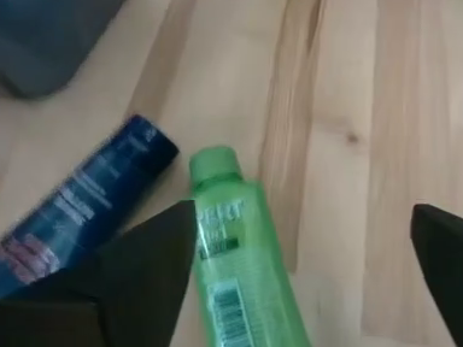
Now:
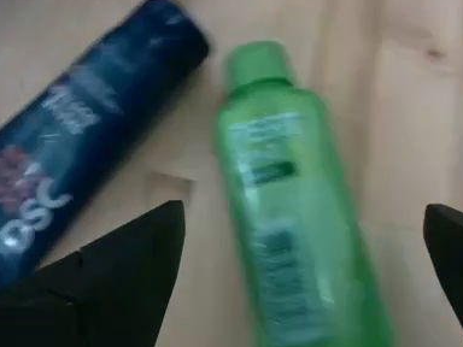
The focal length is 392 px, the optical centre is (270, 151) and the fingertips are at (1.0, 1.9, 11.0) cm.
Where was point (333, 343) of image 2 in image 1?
out of view
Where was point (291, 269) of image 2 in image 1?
[238, 317]
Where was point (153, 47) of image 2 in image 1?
[134, 157]
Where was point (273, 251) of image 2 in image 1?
[223, 305]
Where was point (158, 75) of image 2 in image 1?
[137, 178]
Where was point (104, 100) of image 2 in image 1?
[99, 198]
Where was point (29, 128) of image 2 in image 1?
[45, 221]
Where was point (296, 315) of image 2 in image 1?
out of view
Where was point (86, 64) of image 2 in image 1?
[86, 171]
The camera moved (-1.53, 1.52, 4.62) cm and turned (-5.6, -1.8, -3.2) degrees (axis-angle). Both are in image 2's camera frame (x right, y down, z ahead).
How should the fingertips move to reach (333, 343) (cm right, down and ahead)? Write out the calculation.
In image 1: out of view, so can't triangulate
Depth: about 9.3 cm
Right of the camera = (x - centre x) * depth / focal length = (333 - 270) * 9.3 / 392 = 1.5 cm
Down from the camera = (y - centre y) * depth / focal length = (343 - 151) * 9.3 / 392 = 4.6 cm
From the fingertips = (right, down, depth) - fingertips = (1.5, 4.6, 9.3) - (1.0, 1.9, 11.0) = (0.5, 2.7, -1.7) cm
Would the fingertips close on that exact spot? no
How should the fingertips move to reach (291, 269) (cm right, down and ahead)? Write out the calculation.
In image 1: (238, 317)
Lens distortion: small
Corrected for the turn = (238, 317) rotated by (5.6, 1.8, 3.2) degrees = (243, 272)
Disparity in x = 243 - 291 = -48 px
Pixels from centre = 243 - 270 = -27 px
Depth = (focal length * move right - pixels from centre * move ahead) / disparity = (392 * (-1.53) - (-27) * 4.62) / (-48) = (-599.76 - (-124.74)) / (-48) = -475.02 / (-48) = 9.9 cm
Right of the camera = (x - centre x) * depth / focal length = (291 - 270) * 9.9 / 392 = 0.5 cm
Down from the camera = (y - centre y) * depth / focal length = (269 - 151) * 9.9 / 392 = 3.0 cm
From the fingertips = (right, down, depth) - fingertips = (0.5, 3.0, 9.9) - (1.0, 1.9, 11.0) = (-0.5, 1.1, -1.1) cm
Would the fingertips close on that exact spot? yes
